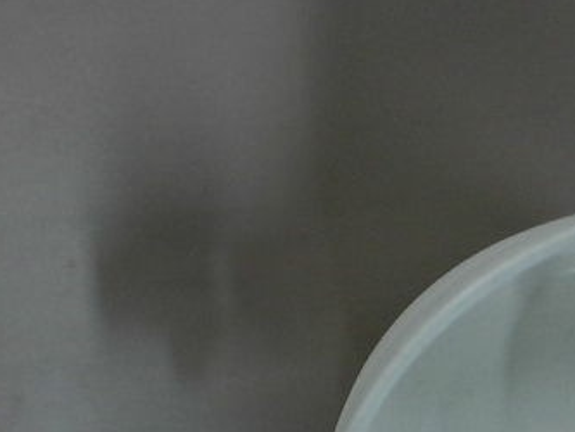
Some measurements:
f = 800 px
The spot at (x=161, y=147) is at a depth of 20.9 centimetres.
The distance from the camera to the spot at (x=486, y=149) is 21.6 centimetres.
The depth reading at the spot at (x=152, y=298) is 21.5 centimetres.
